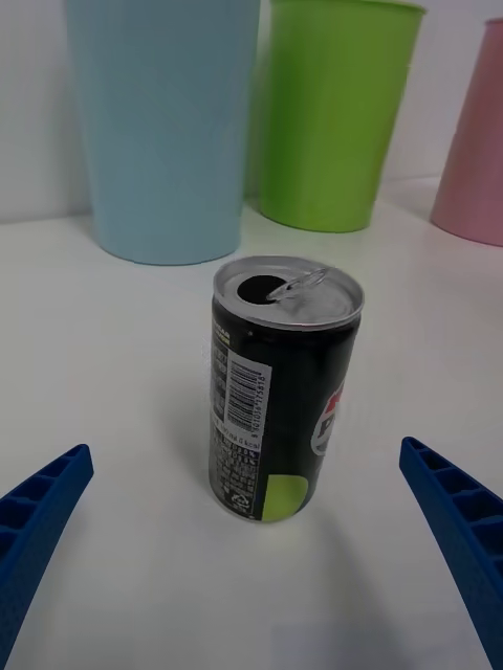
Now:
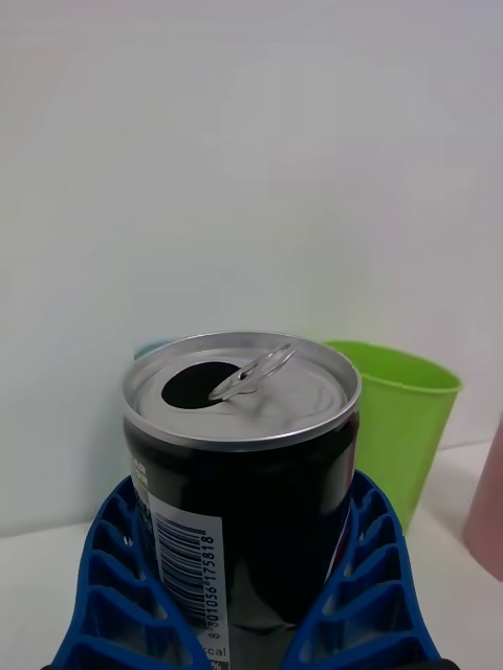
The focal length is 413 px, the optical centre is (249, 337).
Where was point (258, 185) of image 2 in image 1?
out of view
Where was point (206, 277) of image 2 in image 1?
out of view
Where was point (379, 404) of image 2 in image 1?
[334, 33]
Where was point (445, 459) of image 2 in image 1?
[422, 182]
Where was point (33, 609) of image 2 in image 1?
[28, 254]
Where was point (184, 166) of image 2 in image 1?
out of view
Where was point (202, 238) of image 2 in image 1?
out of view
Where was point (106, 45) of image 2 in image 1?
out of view
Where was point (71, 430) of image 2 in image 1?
[26, 108]
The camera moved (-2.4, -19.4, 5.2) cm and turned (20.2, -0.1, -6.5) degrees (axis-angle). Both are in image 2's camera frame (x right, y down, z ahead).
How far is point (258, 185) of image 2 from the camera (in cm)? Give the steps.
Match in image 1: out of view, so can't triangulate
Estimated depth ≈ 43.3 cm
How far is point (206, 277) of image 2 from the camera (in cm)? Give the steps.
Match in image 1: out of view, so can't triangulate
Estimated depth ≈ 43.7 cm
